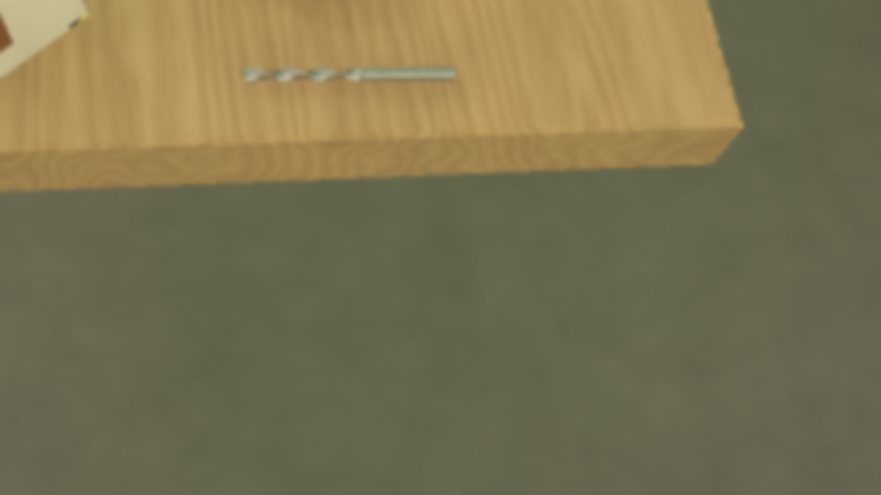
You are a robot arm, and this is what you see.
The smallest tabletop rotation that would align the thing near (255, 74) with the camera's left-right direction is 8°.
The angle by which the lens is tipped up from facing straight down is 28°.
